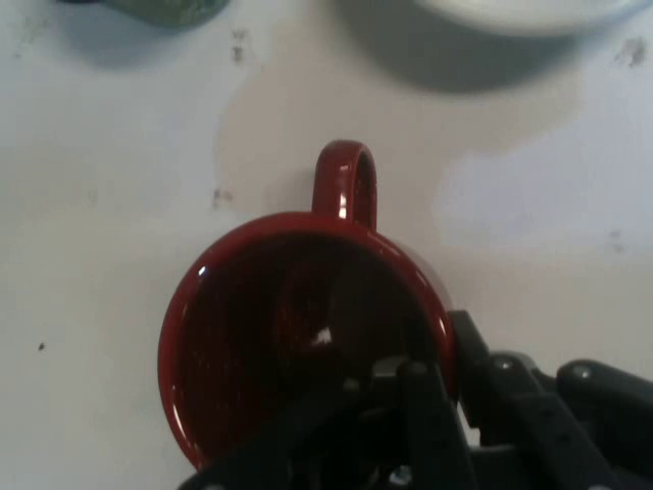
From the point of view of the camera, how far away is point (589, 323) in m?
0.274

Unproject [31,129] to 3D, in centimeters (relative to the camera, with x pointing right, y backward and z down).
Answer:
(-15.2, -31.9, -5.9)

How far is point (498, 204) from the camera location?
275 mm

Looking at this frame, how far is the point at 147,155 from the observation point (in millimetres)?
309

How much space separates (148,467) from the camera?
0.331 meters

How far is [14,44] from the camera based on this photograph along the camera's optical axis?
0.315 metres

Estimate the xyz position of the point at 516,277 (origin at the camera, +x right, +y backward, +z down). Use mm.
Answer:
(85, -277, 15)

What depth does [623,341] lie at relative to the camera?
27.2 centimetres

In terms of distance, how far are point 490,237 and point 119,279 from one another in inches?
7.33

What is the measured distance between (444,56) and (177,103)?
12.9cm

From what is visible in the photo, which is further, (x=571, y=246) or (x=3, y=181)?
(x=3, y=181)

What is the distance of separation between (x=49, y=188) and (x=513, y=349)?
0.244 m

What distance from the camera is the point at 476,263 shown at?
11.03 inches

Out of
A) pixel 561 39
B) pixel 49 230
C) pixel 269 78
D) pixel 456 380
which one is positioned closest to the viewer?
pixel 456 380

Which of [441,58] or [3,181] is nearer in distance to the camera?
[441,58]

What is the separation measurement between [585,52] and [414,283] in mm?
158

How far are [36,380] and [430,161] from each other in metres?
0.239

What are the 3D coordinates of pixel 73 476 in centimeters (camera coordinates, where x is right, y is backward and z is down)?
(-13.9, -34.1, 12.7)

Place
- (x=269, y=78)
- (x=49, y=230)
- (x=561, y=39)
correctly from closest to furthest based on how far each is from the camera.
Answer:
(x=561, y=39) → (x=269, y=78) → (x=49, y=230)

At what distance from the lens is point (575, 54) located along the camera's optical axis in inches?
10.38

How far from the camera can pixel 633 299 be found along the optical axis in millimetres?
269

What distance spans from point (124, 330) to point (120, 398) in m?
0.037
